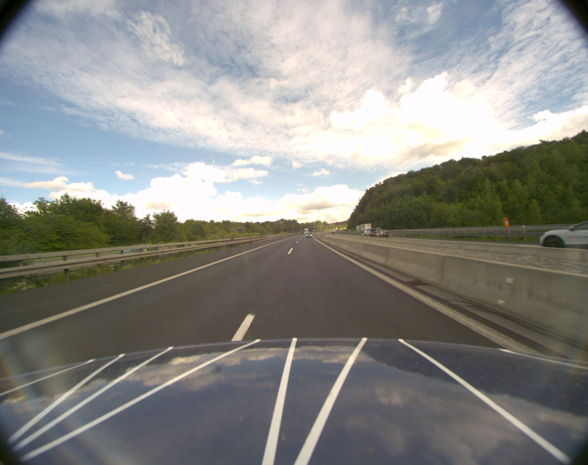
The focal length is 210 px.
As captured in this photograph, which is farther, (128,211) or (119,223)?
(128,211)

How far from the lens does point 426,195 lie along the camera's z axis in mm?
75915

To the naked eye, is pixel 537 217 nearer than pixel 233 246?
No

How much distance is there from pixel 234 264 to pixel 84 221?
36783mm

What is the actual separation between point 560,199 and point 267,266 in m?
87.4

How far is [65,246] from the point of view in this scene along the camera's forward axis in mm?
26096

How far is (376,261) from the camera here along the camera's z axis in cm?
995

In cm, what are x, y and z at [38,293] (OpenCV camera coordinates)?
(-819, 187, 659)

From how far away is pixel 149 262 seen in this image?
1384 cm

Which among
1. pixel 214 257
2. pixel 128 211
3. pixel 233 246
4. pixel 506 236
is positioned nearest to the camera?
pixel 214 257

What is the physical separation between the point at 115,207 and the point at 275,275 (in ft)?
150

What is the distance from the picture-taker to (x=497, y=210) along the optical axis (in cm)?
5665

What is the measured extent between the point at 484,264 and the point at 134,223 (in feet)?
157

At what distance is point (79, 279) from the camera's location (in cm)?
847

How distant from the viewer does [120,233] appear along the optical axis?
35.0m

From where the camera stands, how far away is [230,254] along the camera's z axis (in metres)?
17.4

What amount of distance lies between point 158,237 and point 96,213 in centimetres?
1246

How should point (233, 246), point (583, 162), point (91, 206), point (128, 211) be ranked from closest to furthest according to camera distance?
point (233, 246)
point (91, 206)
point (128, 211)
point (583, 162)

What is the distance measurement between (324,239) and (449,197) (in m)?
67.4

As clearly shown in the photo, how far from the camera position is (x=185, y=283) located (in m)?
7.37

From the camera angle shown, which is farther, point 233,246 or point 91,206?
point 91,206

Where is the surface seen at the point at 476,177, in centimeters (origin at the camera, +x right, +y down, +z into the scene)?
(6192, -1958, 7058)

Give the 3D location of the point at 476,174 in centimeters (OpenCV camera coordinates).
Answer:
(6337, -2122, 7219)
